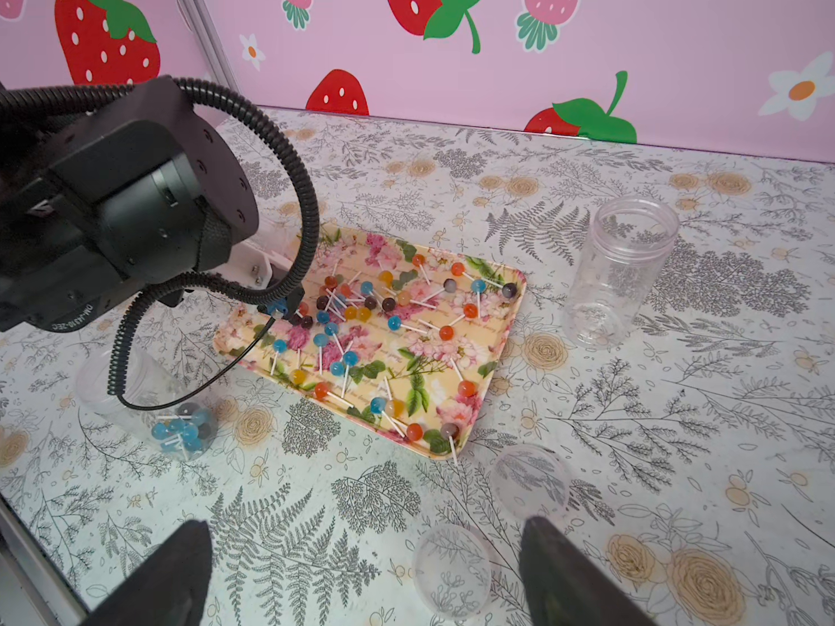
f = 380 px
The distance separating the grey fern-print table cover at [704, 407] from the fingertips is 0.343 m.
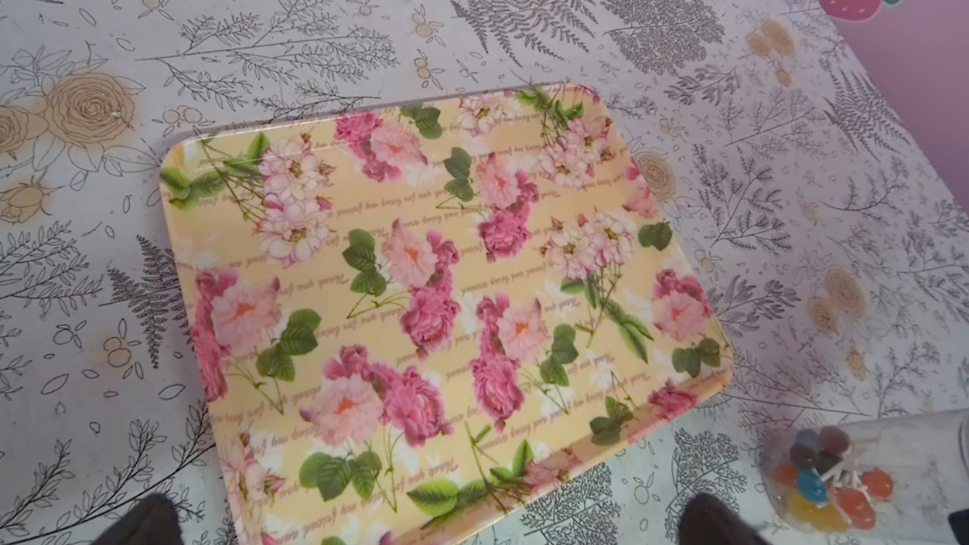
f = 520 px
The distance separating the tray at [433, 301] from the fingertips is 0.187 m.
